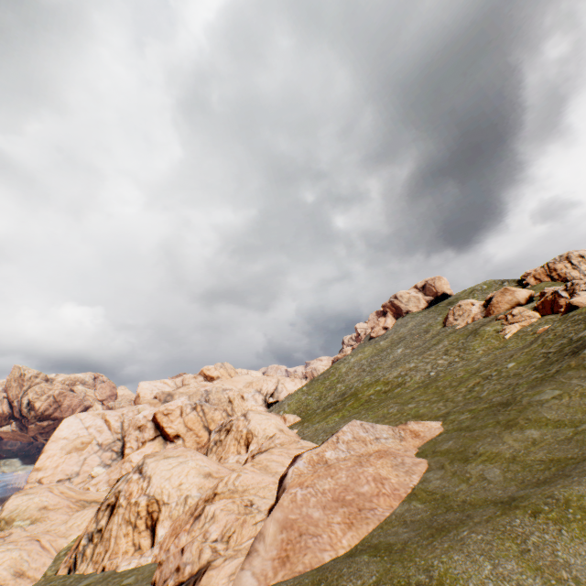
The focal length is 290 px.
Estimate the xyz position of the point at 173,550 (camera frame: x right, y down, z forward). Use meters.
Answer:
(-5.48, 11.83, 13.45)

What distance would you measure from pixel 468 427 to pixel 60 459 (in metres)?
88.9

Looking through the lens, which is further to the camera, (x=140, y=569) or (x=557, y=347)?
(x=557, y=347)

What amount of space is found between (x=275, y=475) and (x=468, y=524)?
14.5 metres

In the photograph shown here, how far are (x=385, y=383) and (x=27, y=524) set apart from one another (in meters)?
49.6

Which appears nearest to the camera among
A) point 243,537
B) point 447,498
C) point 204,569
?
point 447,498

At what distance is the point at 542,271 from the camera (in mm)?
76312

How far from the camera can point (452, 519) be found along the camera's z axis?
708 centimetres

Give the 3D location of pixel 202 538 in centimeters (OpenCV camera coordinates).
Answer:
(-364, 991, 1181)

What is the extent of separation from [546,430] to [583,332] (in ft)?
55.8

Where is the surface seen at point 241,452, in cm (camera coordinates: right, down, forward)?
(-589, 1820, 3338)

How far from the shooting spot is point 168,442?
69500 mm

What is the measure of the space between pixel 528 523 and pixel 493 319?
6304cm

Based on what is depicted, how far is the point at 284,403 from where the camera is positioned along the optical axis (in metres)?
78.7

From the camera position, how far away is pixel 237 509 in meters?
13.9

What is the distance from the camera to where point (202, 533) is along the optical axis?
1212 cm

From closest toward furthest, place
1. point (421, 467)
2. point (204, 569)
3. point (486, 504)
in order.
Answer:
point (486, 504)
point (204, 569)
point (421, 467)

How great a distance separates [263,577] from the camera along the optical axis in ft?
25.2

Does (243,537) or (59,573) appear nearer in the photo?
(243,537)

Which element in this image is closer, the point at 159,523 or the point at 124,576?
the point at 124,576

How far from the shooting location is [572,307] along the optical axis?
29.7m

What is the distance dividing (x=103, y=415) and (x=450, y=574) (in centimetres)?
9400

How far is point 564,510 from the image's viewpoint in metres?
5.47
